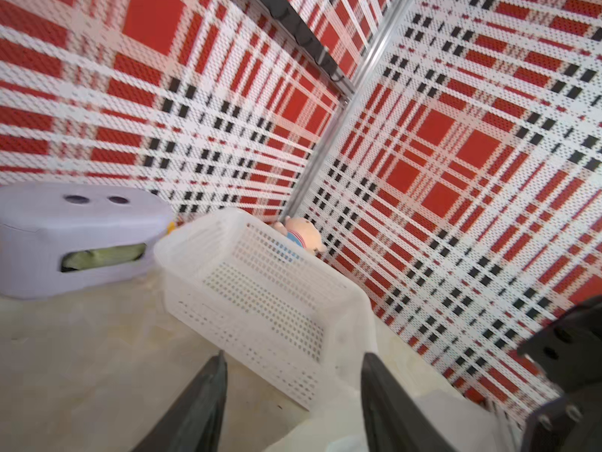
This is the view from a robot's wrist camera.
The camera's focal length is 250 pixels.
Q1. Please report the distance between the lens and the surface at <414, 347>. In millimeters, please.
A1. 756 millimeters

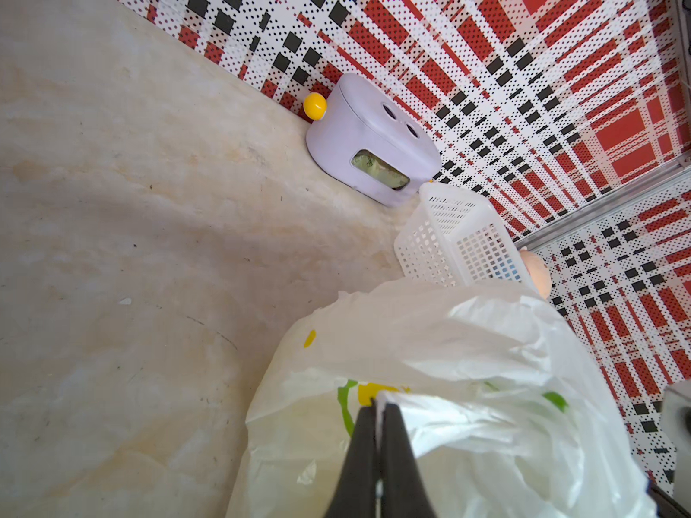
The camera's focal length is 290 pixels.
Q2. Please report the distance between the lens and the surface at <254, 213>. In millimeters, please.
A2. 338 millimeters

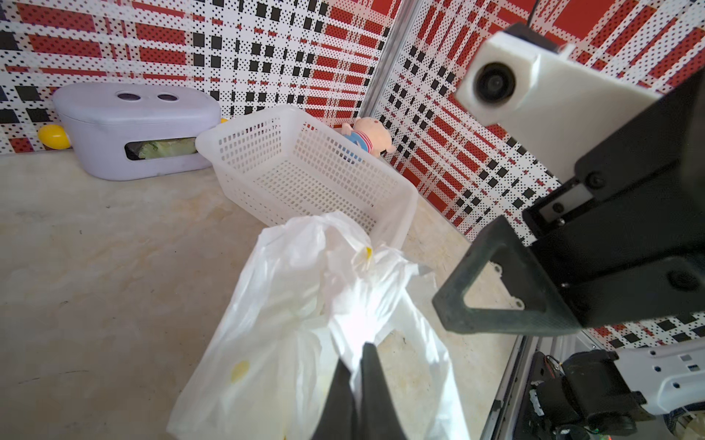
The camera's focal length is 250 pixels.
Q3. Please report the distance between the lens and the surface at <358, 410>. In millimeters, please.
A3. 70 millimeters

